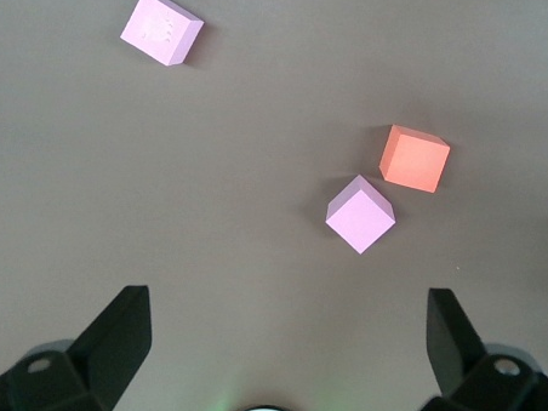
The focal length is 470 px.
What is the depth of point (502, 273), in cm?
64.8
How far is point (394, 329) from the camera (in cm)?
67.0
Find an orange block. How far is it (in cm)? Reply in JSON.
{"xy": [415, 155], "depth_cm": 55.3}
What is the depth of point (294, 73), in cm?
59.8
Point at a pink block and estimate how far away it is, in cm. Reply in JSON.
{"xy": [164, 29], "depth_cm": 53.2}
